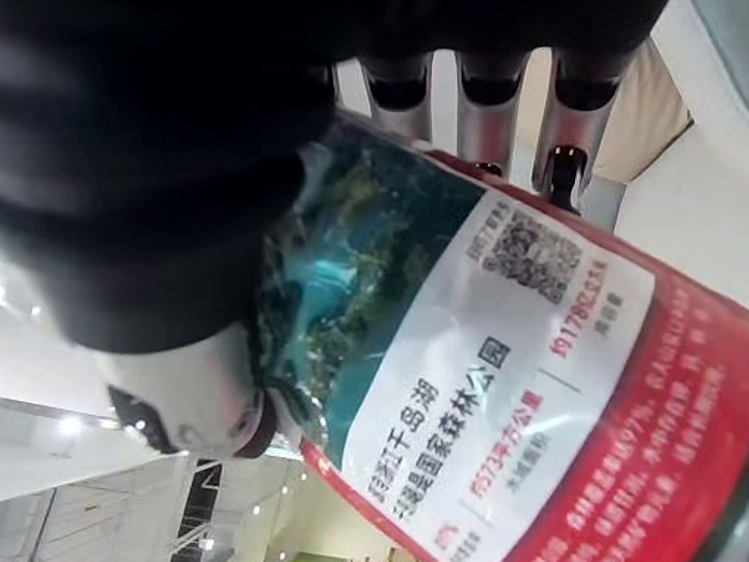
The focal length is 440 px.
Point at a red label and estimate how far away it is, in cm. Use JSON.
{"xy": [568, 409], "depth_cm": 6.3}
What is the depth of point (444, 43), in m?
0.067
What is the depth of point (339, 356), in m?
0.070
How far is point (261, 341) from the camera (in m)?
0.076
